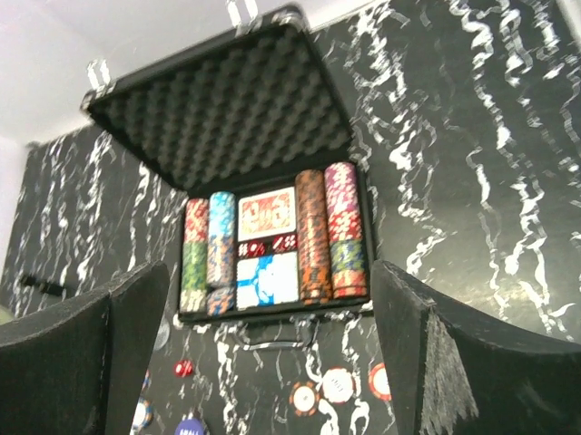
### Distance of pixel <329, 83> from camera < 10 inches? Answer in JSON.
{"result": false}

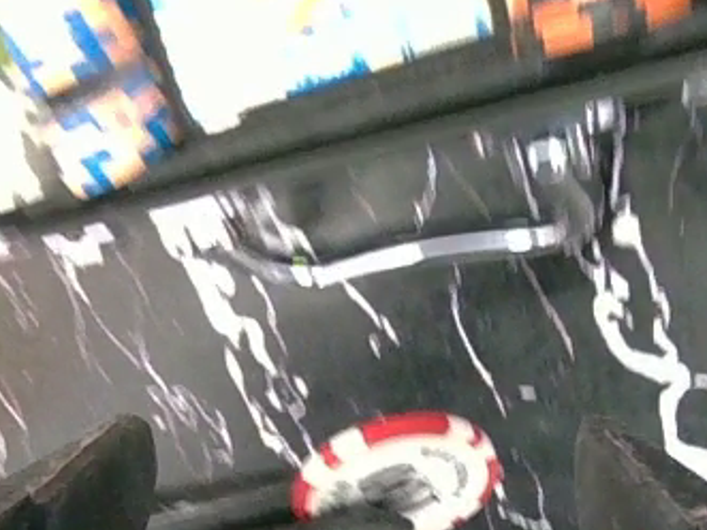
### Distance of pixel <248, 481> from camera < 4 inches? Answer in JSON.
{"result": false}

